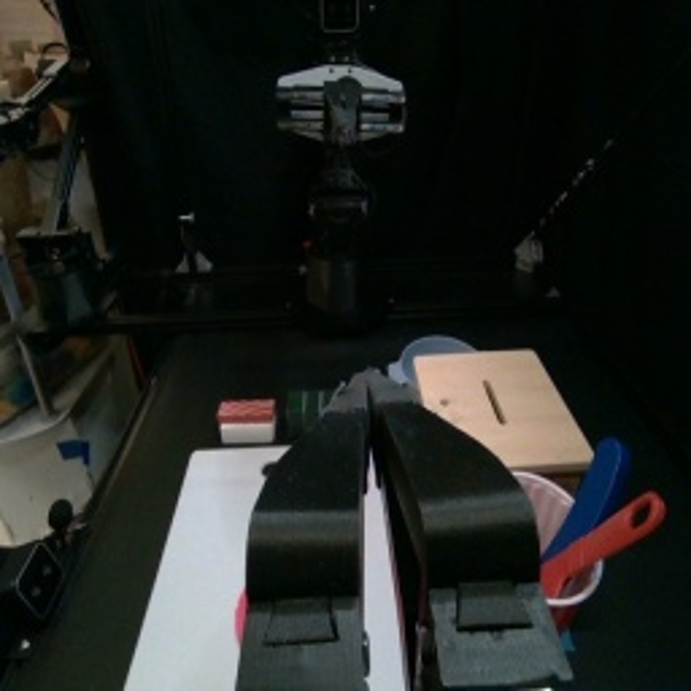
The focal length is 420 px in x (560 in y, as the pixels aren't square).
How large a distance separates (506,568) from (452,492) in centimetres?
1.3

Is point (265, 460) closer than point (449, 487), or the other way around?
point (449, 487)

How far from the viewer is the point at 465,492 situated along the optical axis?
7.7 centimetres

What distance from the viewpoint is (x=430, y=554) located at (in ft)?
0.237

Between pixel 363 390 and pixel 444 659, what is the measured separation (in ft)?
0.200

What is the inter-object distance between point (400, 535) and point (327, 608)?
43mm

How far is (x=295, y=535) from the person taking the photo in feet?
0.236

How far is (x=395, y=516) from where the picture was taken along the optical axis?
0.370 feet

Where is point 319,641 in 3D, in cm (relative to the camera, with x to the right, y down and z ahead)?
(-0.4, 3.6, 6.8)

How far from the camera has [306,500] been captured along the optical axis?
0.253 feet

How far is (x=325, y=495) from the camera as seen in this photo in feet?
0.257

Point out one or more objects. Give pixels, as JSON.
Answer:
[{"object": "blue-grey bowl", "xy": [435, 344]}, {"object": "board", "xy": [217, 551]}, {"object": "pale wooden box", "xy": [514, 408]}]

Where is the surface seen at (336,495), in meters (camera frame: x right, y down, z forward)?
(-0.001, 0.021, 0.078)

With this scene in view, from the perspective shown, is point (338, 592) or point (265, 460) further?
point (265, 460)

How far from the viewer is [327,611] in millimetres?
71

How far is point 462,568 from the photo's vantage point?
0.234ft

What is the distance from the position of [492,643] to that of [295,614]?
1.26 inches
